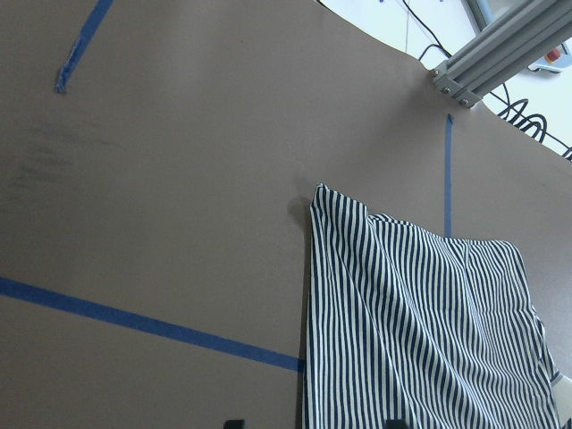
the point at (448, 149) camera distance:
20.1 inches
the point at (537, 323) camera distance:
18.5 inches
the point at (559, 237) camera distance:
22.2 inches
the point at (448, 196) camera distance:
18.9 inches
